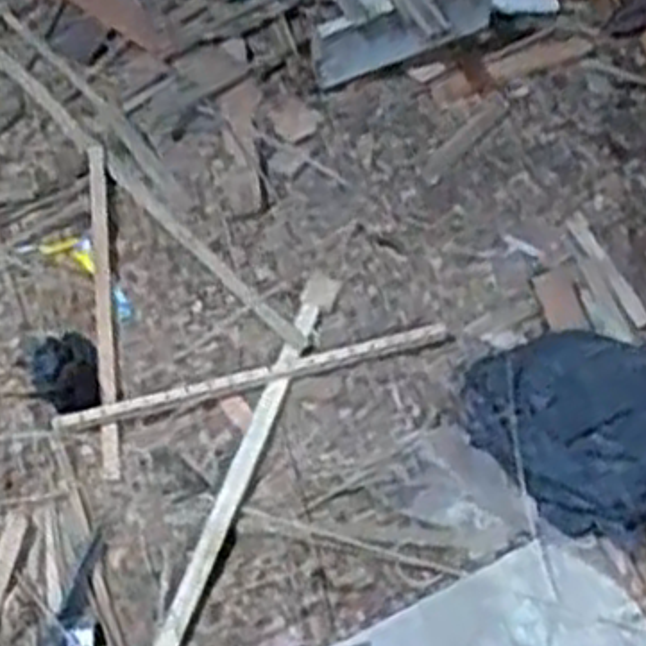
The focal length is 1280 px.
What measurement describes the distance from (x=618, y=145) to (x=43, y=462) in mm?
718

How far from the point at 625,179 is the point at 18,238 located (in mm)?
633

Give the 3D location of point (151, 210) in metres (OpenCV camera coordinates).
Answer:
(-0.164, -0.107, 1.216)

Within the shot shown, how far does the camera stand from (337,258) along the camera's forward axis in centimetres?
119.1

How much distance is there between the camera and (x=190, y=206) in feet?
4.018

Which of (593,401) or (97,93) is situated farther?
(97,93)

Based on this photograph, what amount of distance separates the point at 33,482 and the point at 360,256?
1.207 feet

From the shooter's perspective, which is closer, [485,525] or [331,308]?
[485,525]

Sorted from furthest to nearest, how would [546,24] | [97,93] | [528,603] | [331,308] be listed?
1. [546,24]
2. [97,93]
3. [331,308]
4. [528,603]

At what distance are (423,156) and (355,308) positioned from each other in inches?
9.25

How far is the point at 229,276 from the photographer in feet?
3.839

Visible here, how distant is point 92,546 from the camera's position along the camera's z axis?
1.015 meters

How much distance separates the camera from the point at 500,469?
3.509 feet

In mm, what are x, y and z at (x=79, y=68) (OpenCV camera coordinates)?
(-256, -267, 1332)

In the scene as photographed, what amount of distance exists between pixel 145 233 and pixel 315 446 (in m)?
0.269

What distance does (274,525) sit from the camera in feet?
3.426

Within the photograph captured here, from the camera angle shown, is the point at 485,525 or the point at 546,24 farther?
the point at 546,24

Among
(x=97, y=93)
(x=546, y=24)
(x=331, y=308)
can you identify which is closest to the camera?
(x=331, y=308)

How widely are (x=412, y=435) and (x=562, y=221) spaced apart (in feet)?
1.080

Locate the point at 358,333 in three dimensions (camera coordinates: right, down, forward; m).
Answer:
(0.032, 0.009, 1.150)

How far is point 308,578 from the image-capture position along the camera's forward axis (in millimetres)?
1023

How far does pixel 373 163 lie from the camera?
4.264 ft

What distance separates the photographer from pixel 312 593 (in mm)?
1017
